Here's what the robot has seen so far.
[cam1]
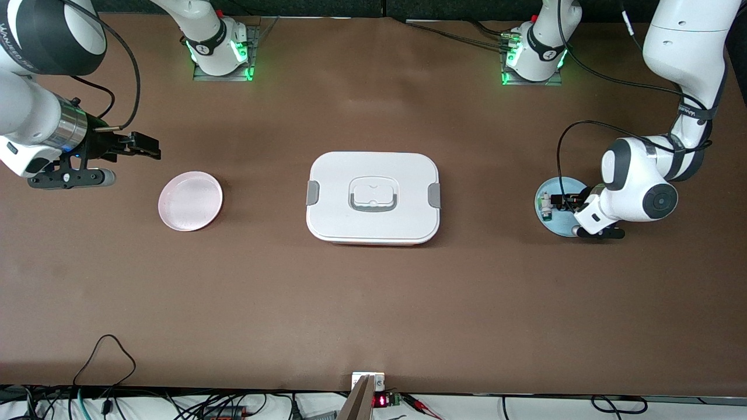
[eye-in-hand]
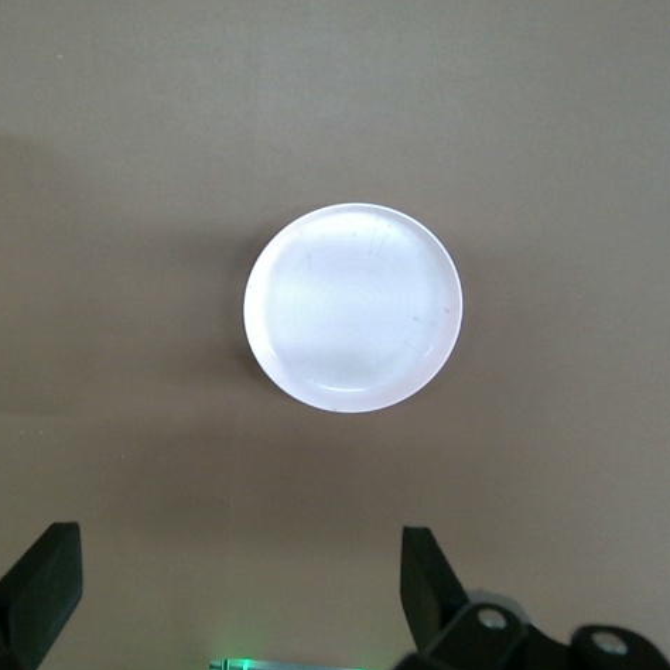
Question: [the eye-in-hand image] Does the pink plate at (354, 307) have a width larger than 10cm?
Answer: Yes.

